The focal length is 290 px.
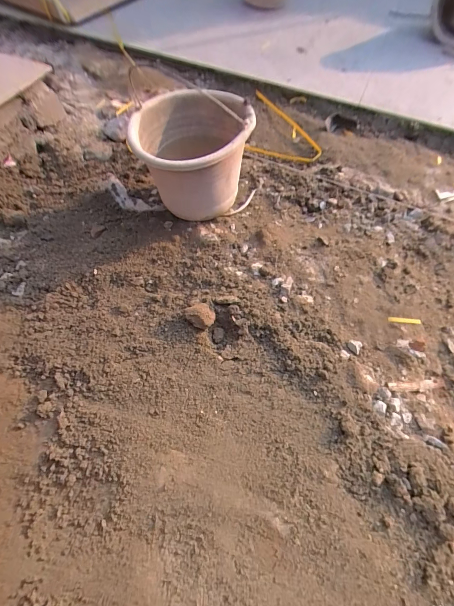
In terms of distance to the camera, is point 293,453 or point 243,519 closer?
point 243,519

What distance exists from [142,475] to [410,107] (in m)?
1.277

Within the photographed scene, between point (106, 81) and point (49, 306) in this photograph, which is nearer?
point (49, 306)

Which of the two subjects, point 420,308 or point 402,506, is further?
point 420,308

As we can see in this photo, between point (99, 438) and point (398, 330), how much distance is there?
0.614 metres

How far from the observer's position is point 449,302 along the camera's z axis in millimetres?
651

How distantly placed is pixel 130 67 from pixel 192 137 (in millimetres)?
599

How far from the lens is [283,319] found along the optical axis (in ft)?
2.013

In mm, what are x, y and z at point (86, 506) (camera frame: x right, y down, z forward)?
(-222, 322, 460)

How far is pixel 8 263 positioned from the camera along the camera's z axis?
67.7 cm

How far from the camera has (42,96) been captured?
0.798 m

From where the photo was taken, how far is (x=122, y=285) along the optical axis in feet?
2.148

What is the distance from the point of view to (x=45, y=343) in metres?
0.588

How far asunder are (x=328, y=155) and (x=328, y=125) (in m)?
0.145

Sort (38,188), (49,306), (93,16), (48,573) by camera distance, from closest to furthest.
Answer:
1. (48,573)
2. (49,306)
3. (38,188)
4. (93,16)

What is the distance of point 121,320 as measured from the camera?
0.613 metres

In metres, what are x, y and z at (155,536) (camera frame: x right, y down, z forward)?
(-0.109, 0.355, 0.443)

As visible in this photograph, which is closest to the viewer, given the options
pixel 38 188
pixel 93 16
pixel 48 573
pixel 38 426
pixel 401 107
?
pixel 48 573

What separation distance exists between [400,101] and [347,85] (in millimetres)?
195

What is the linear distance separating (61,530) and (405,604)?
1.678ft

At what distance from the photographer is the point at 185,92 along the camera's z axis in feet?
2.260

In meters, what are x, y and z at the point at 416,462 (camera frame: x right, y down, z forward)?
(0.316, 0.266, 0.485)

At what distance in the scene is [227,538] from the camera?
1.451 ft
